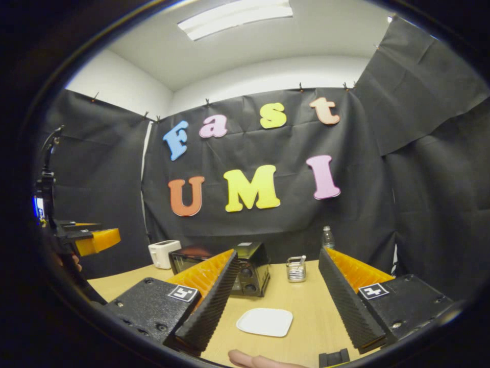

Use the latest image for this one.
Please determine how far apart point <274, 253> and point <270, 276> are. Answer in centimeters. roughly 27 cm
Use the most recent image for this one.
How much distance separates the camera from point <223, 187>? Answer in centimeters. 110 cm or so.
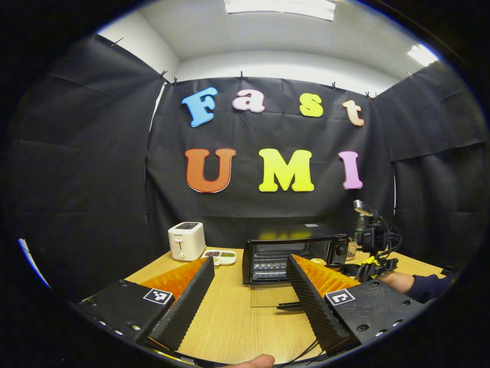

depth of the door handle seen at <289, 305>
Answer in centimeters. About 29 cm.
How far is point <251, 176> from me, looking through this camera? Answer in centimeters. Maybe 97 cm.
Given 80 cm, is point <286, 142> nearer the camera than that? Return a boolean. false
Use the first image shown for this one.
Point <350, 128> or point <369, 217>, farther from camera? Point <350, 128> is farther.
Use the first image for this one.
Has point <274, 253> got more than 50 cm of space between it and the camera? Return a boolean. true
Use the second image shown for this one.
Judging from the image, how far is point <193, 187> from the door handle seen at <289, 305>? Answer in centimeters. My estimate is 85 cm.
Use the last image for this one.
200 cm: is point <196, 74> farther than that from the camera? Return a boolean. false
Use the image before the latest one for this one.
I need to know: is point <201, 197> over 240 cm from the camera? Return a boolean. false
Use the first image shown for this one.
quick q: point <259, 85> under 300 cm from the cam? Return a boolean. true
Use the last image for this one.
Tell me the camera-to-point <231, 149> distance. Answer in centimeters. I'd say 98 cm.
